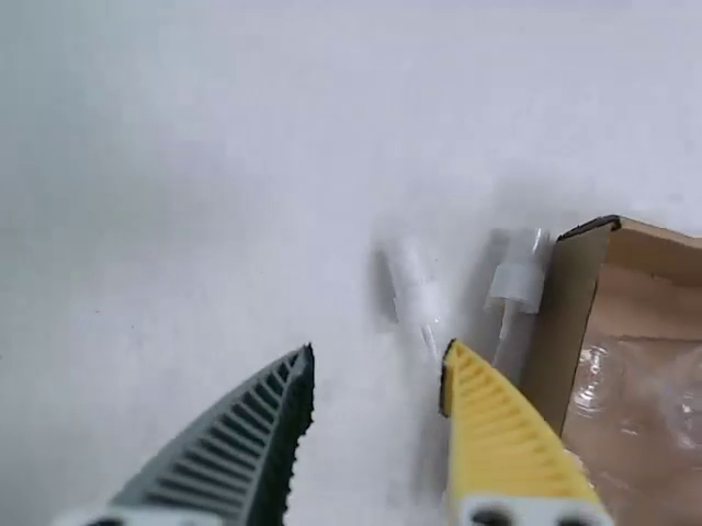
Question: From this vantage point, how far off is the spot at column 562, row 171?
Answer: 0.274 meters

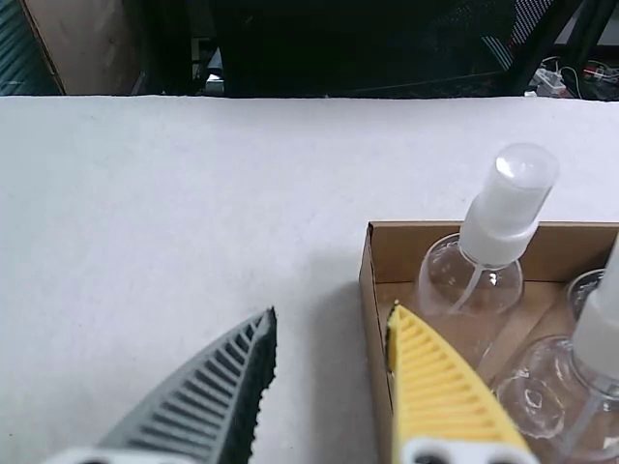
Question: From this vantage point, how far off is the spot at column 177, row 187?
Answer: 0.361 meters

